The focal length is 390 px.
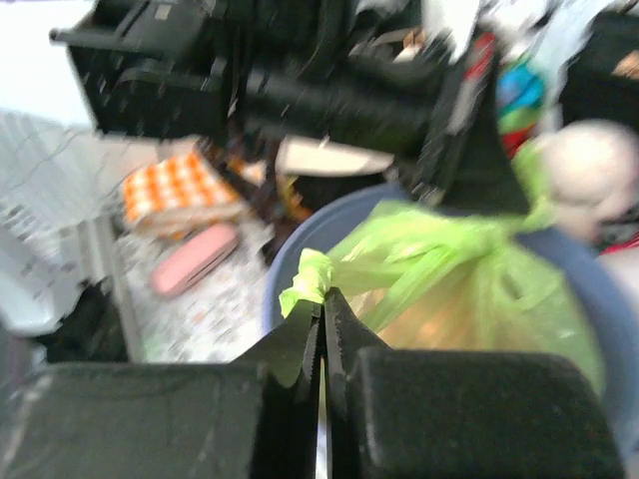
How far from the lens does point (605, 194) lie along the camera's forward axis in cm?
50.8

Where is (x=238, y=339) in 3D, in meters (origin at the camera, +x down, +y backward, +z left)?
(0.138, -0.564, 0.121)

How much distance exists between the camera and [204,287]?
2.052ft

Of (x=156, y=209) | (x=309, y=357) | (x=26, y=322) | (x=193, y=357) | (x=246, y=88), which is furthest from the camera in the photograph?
(x=156, y=209)

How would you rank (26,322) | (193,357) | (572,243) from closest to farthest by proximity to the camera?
(572,243) < (26,322) < (193,357)

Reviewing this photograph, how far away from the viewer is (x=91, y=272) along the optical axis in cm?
65.7

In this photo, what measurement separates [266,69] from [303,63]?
20mm

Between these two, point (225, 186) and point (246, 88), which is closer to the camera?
point (246, 88)

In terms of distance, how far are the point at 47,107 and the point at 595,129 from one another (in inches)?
31.20

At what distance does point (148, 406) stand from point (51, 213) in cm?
82.8

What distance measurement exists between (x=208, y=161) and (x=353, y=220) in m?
0.439

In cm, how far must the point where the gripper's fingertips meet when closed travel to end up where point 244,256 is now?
53.0

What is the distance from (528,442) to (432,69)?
0.225 metres

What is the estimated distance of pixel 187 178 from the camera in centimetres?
68.4

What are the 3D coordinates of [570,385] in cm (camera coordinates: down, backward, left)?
(1.2, -3.2, -2.1)

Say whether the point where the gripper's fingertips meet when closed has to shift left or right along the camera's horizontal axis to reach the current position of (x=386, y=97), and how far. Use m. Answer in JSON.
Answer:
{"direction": "right", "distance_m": 0.039}

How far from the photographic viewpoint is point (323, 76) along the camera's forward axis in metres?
0.209

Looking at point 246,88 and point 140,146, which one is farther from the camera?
point 140,146

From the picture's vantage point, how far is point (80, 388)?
0.033 meters

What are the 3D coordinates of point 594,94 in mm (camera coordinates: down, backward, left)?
(-205, -520, -372)

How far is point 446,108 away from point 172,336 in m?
0.499

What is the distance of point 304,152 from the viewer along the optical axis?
69.3cm

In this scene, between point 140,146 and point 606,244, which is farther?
point 140,146

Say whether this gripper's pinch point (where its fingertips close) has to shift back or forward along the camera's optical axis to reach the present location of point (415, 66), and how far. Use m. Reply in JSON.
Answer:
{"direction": "forward", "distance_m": 0.067}

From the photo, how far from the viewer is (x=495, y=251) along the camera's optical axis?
239 millimetres

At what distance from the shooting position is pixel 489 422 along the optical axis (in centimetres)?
3.0

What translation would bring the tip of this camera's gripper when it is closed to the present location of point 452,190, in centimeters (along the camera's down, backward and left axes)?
(-4.9, -6.9, -7.4)
